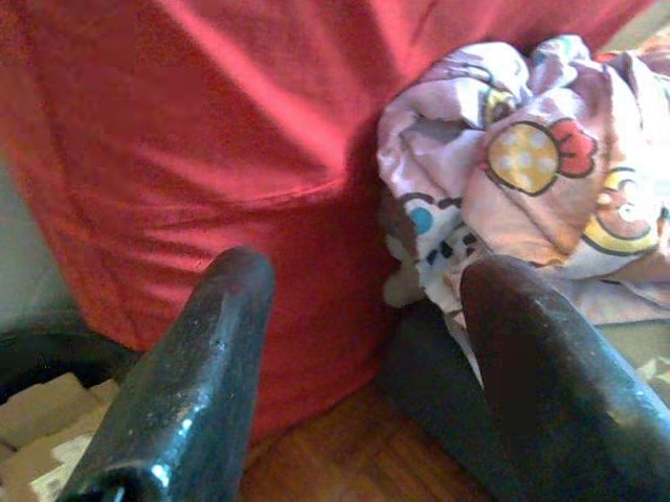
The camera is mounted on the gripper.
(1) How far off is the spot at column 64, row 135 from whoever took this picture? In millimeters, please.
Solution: around 241 millimeters
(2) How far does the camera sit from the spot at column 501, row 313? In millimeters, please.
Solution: around 83 millimeters
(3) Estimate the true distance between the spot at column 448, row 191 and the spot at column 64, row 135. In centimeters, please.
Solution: around 31.2 centimeters
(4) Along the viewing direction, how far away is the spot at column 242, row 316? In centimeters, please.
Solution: around 7.2 centimeters
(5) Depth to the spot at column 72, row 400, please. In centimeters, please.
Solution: around 48.1 centimeters
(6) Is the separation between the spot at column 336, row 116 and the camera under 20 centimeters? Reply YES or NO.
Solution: NO
